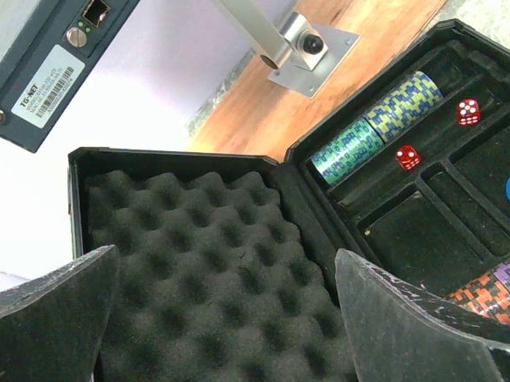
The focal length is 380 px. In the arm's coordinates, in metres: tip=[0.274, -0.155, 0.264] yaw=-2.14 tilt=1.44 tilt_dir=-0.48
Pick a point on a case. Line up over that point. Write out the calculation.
Case: at (423, 225)
Where the gripper would land: (398, 349)
Offset right in the picture ≈ 0.045 m
Offset up in the picture ≈ 0.105 m
Picture right, in the arm's axes = (cos(yaw), sin(yaw)) = (cos(-2.14), sin(-2.14)) = (-0.539, -0.842)
Picture up, in the arm's axes = (-sin(yaw), cos(yaw)) = (0.842, -0.539)
Move = offset right × picture right + offset up × picture up = 0.045 × (-0.539, -0.842) + 0.105 × (0.842, -0.539) = (0.064, -0.094) m
New position = tip + move = (0.274, -0.155) + (0.064, -0.094) = (0.338, -0.249) m
Distance to move = √(0.064² + (-0.094)²) = 0.114 m
Lined up before the move (within 0.02 m)? 0.114 ≥ 0.02, so no
